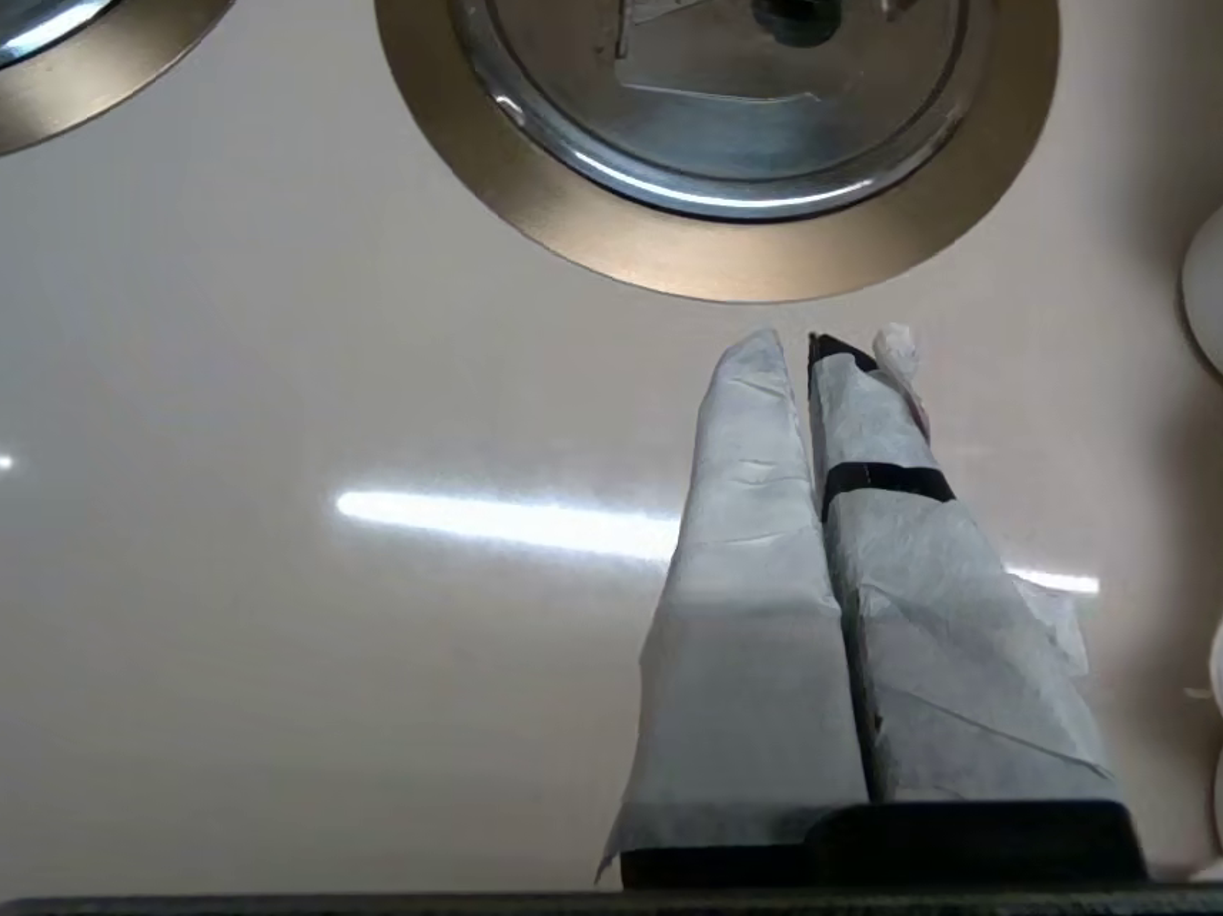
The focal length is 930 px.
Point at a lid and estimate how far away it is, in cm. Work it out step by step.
Pixel: (735, 72)
Edges: (470, 54), (983, 54)
Size in the image = 983 - 470 = 513 px
Physical size ≈ 23.6 cm
Distance = focal length × physical size / size in the image = 930 × 23.6 / 513 = 42.8 cm
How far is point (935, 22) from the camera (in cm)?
43.5
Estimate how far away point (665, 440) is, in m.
0.366
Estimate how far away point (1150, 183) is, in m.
0.437
